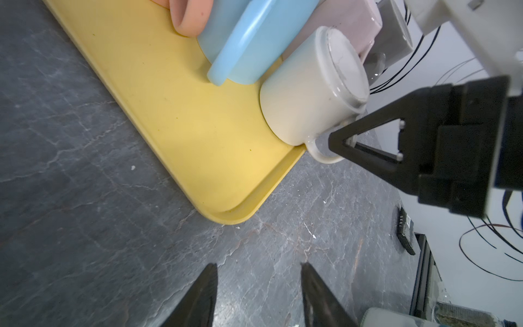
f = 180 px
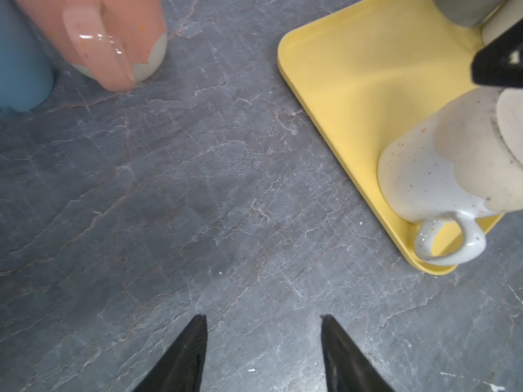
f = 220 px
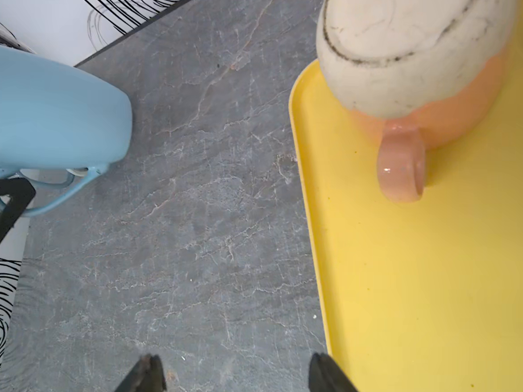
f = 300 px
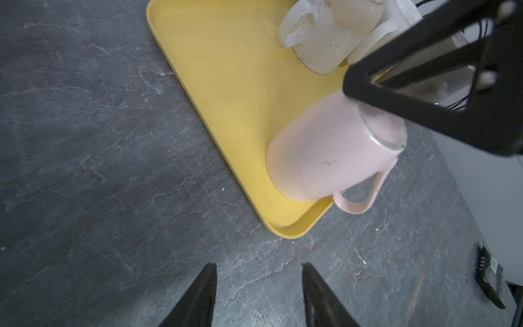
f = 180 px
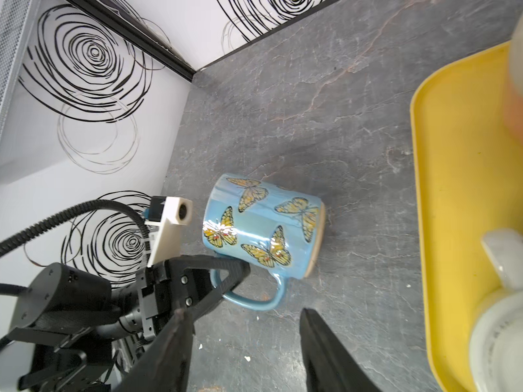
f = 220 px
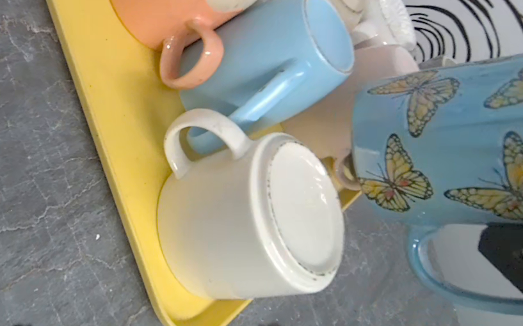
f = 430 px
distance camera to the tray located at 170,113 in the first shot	6 in
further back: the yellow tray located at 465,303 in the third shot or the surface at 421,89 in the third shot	the yellow tray located at 465,303 in the third shot
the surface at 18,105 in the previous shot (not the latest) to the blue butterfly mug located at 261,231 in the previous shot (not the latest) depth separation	10 in
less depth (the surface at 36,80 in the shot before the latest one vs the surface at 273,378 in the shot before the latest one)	the surface at 273,378 in the shot before the latest one
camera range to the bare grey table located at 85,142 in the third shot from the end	6 in
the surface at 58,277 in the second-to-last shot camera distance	8 in
